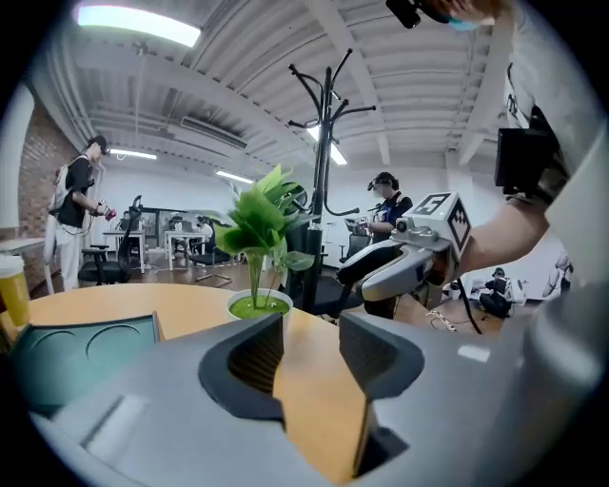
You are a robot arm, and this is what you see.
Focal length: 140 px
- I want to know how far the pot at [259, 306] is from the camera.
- around 22 cm
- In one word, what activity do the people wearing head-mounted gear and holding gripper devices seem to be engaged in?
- Teleoperation
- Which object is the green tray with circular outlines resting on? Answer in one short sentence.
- The green tray is on the wooden table.
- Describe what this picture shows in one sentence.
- A wide-angle view from a gripper shows a round wooden table with a potted green plant and a green tray, a black coat stand behind it, and several people in an office-like room, some holding devices.
